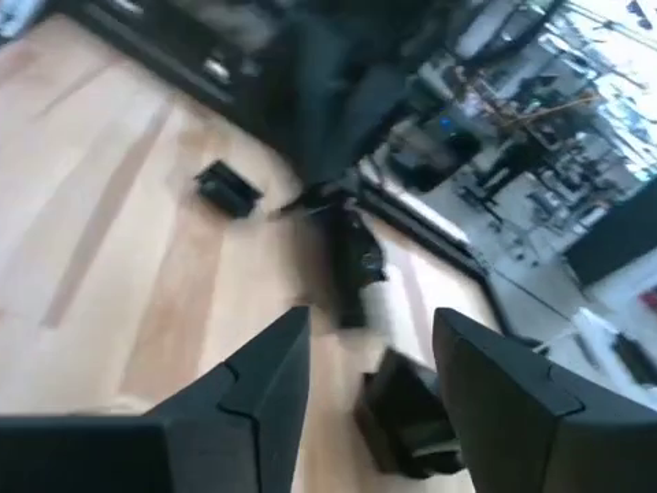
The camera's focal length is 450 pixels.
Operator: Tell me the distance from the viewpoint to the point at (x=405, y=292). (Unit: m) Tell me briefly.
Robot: Looks like 0.568 m.
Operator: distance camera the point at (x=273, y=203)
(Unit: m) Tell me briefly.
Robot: Around 0.518 m.
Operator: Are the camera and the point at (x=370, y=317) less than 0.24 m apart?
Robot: No
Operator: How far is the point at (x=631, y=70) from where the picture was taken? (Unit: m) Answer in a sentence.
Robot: The camera is 3.605 m from the point at (x=631, y=70).
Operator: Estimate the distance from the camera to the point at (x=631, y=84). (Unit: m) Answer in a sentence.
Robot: It's about 3.633 m away.
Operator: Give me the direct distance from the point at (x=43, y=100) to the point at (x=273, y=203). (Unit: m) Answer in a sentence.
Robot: I'd say 0.241 m.
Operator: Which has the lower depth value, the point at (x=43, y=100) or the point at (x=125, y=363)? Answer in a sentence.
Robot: The point at (x=125, y=363) sits closer.
